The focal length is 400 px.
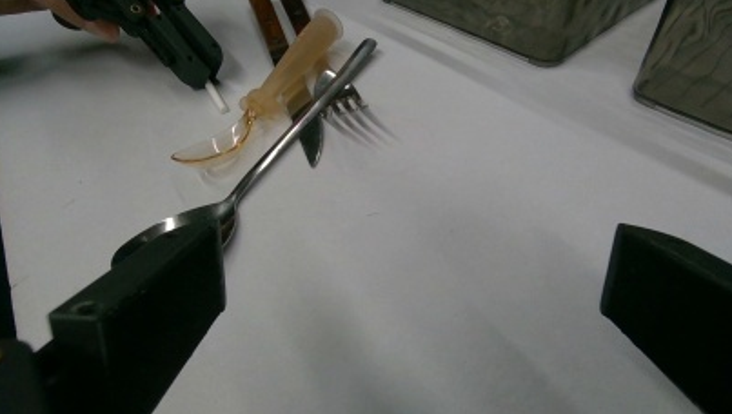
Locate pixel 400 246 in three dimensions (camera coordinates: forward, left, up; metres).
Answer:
(0.152, -0.013, -0.015)

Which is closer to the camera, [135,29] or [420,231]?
[420,231]

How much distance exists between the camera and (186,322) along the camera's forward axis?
7.3 centimetres

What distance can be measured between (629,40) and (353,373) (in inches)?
8.80

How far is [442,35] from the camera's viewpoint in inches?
9.58

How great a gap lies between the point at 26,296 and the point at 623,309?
0.698ft

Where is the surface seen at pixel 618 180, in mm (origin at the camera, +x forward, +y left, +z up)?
(155, -101, 11)

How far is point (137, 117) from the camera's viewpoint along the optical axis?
0.240 m

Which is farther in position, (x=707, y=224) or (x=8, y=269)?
(x=8, y=269)

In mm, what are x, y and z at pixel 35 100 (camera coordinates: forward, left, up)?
(273, 227, 73)

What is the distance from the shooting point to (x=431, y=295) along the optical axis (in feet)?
0.450

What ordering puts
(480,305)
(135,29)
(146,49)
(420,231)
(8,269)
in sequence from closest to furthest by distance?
(480,305) → (420,231) → (8,269) → (135,29) → (146,49)

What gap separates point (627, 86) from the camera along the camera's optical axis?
189mm

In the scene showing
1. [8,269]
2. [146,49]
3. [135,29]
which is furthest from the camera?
[146,49]

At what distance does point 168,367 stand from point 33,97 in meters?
0.306

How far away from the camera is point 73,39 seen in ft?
1.084

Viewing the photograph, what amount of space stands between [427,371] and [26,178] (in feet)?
0.776

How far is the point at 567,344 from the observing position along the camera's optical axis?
0.393ft

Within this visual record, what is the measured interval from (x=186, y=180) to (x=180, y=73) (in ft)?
0.262

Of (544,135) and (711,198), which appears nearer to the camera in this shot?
(711,198)

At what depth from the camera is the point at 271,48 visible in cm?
25.1

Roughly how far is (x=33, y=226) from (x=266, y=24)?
0.181m

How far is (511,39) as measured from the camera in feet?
0.703
